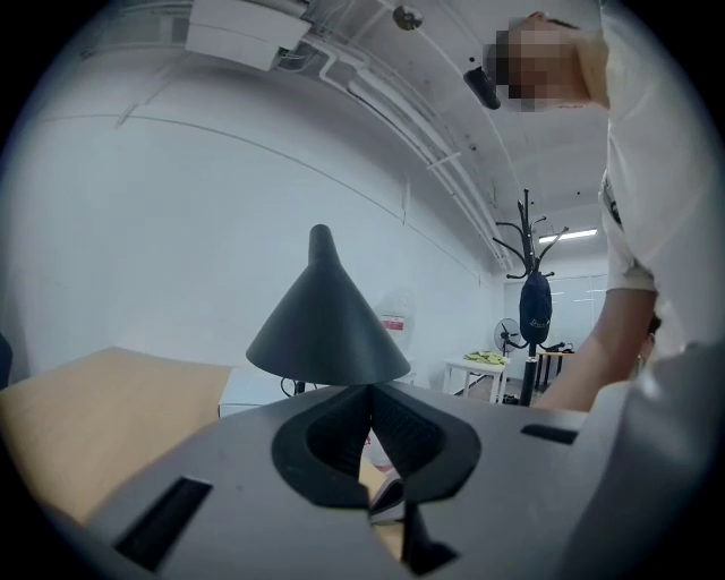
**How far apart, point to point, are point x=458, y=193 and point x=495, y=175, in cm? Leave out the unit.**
151

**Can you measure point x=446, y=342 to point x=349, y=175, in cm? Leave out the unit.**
223

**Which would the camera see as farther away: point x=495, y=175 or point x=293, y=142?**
point x=495, y=175

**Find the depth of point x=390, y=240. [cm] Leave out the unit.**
156

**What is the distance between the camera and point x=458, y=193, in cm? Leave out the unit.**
183

